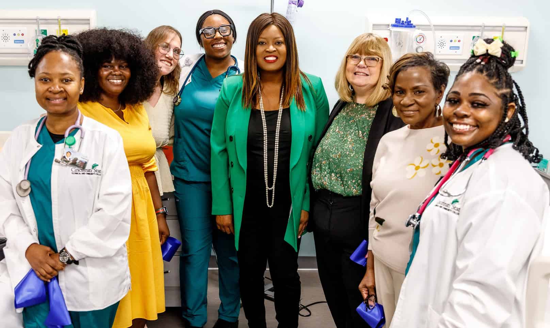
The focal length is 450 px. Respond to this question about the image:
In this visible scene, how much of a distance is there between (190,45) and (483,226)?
236 centimetres

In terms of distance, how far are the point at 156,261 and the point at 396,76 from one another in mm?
1263

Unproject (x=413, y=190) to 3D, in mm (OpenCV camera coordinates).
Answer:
(439, 85, 1419)

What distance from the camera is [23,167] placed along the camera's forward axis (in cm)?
143

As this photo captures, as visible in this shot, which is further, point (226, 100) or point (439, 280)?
point (226, 100)

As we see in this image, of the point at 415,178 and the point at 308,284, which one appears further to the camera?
the point at 308,284

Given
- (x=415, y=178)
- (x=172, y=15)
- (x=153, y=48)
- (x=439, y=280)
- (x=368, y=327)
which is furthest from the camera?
(x=172, y=15)

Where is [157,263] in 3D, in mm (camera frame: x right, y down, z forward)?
(-520, 439, 1968)

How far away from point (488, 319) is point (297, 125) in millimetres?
1163

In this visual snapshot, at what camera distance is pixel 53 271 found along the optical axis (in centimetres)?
144

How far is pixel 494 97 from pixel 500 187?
0.74 feet

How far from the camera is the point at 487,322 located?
1021 mm

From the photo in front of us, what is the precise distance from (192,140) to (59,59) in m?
0.87

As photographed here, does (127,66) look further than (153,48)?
No

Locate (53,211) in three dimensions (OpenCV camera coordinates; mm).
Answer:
(-720, 155, 1450)

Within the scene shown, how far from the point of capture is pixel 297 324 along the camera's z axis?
231 centimetres

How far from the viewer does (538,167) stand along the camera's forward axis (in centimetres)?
254

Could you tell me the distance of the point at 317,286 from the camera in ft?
9.70

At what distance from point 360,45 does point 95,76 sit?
41.8 inches

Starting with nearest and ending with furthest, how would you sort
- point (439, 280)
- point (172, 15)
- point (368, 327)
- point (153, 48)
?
1. point (439, 280)
2. point (368, 327)
3. point (153, 48)
4. point (172, 15)

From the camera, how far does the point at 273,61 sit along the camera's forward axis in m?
1.95

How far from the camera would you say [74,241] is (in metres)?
1.45

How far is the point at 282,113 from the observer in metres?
2.00
